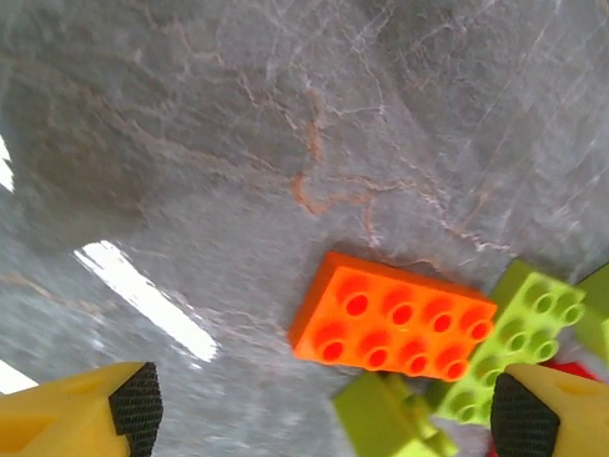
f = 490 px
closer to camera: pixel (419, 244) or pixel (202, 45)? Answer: Pixel (202, 45).
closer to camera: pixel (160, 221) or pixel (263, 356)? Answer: Pixel (160, 221).
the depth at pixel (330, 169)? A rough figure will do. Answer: About 5 inches.
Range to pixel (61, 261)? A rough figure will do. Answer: About 5 inches.
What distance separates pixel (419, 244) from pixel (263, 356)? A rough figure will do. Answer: About 2 inches.
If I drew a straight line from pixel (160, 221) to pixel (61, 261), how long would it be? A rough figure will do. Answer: About 1 inch.
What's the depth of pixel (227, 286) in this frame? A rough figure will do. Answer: About 5 inches.
